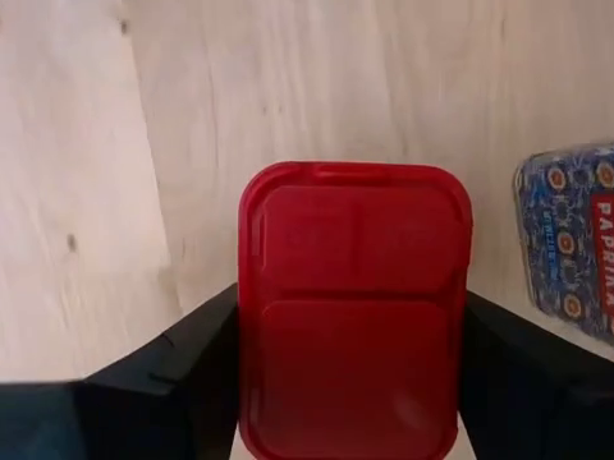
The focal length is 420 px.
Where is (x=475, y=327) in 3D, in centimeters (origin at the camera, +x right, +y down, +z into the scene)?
(3.4, 2.0, 8.3)

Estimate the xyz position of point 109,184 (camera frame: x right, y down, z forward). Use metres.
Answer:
(-0.077, -0.018, 0.161)

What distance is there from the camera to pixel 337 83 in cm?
15.9

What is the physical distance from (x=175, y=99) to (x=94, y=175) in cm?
4.4

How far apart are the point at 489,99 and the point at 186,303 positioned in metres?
0.14

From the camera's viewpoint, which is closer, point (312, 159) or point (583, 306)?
point (583, 306)

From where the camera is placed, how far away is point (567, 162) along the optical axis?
0.13 meters

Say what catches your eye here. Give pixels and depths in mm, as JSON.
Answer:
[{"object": "red paprika tin", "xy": [351, 307], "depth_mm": 81}]

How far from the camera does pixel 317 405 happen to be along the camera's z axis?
83mm

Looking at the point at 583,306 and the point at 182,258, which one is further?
the point at 182,258

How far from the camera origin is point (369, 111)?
0.16 metres

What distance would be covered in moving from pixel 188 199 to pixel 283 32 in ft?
0.24

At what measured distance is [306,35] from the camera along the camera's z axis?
0.516ft

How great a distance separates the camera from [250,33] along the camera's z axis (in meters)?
0.16

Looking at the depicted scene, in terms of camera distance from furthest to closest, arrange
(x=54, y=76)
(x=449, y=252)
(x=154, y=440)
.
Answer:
(x=54, y=76)
(x=449, y=252)
(x=154, y=440)

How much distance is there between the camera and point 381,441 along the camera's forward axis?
84 millimetres

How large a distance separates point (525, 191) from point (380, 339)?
10.9cm

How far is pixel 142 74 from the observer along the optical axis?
0.518 feet
